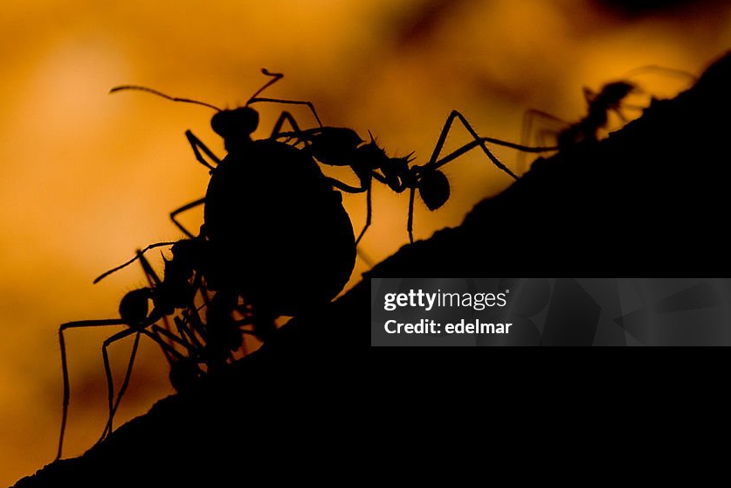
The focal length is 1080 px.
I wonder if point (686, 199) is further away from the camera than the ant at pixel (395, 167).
No
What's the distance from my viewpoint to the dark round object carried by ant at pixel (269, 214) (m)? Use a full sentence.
Judging by eye, the dark round object carried by ant at pixel (269, 214) is 0.045 m from the camera.
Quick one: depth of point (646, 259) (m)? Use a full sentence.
In this image, the depth of point (646, 259) is roughly 0.034 m.
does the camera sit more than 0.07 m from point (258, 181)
No
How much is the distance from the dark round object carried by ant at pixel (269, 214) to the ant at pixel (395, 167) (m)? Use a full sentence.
Between the dark round object carried by ant at pixel (269, 214) and the ant at pixel (395, 167), the distance is 0.013 m.
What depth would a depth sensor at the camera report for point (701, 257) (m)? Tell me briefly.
The camera's distance to point (701, 257) comes out to 0.033 m.
